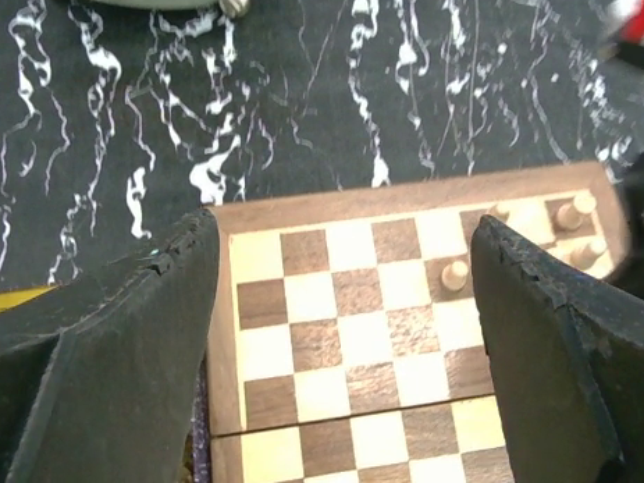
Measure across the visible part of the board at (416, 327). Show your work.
Real span ≈ 14.3 cm
Opposite edges: (399, 186), (426, 408)
Span in the image = sqrt((426 - 399)^2 + (408 - 186)^2) = 224 px
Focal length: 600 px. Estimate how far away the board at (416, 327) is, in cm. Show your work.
Depth = focal length * real span / span in the image = 600 * 14.3 / 224 = 38.3 cm
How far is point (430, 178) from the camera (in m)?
0.45
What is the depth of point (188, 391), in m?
0.12
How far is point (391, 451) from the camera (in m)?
0.35
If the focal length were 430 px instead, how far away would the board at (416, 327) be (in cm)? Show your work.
Depth = focal length * real span / span in the image = 430 * 14.3 / 224 = 27.5 cm
